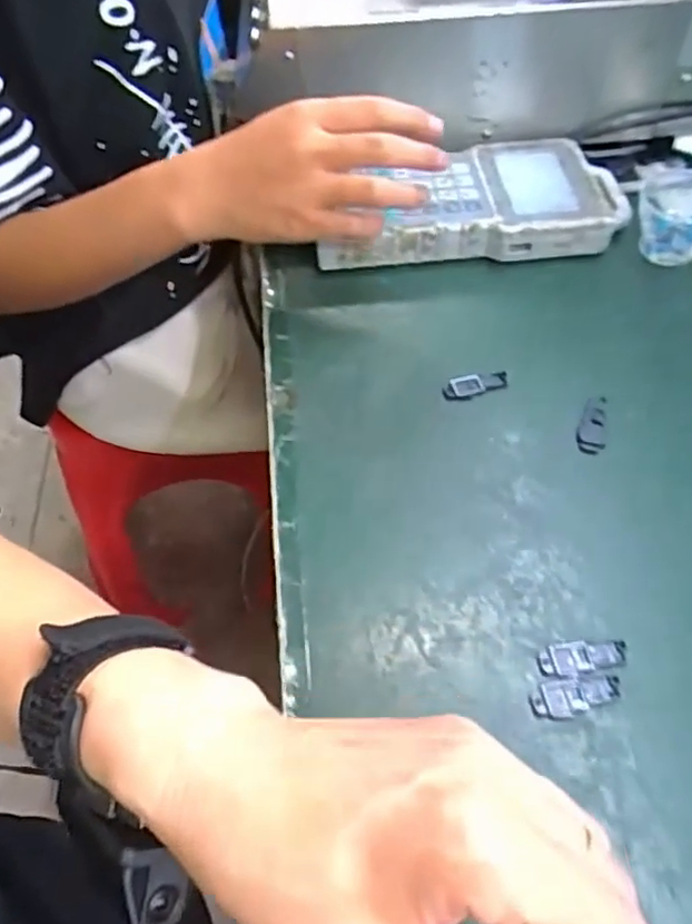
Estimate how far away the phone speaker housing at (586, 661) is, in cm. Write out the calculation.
Edge pixels: (536, 662), (626, 653)
True size ≈ 4.1 cm
Size in the image = √((626 - 536)² + (662 - 653)²) = 90 px
Focal length ≈ 690 px
Distance from the camera = focal length × true size / size in the image = 690 × 4.1 / 90 = 31.4 cm
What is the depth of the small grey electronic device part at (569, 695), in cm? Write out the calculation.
Edge pixels: (528, 702), (620, 695)
True size ≈ 4.1 cm
Size in the image = √((620 - 528)² + (702 - 695)²) = 92 px
Distance from the camera = focal length × true size / size in the image = 690 × 4.1 / 92 = 30.7 cm
